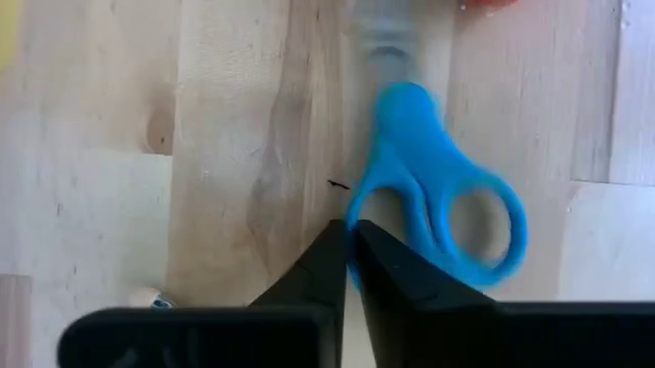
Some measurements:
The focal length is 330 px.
**Guess how far the blue scissors at [440, 194] is from the lens.**
9.5 cm

**Tell me the distance from the camera to the surface at [449, 28].**
9.4 cm

**How far away from the viewer does the surface at [178, 98] sit?**
9.5 cm

**What distance is the surface at [630, 127] from the camera at?**
9.8 cm

**I want to know how far the surface at [621, 105] is from the camera.**
9.8 cm

**Tell me the distance from the camera to the surface at [276, 131].**
9.6 cm

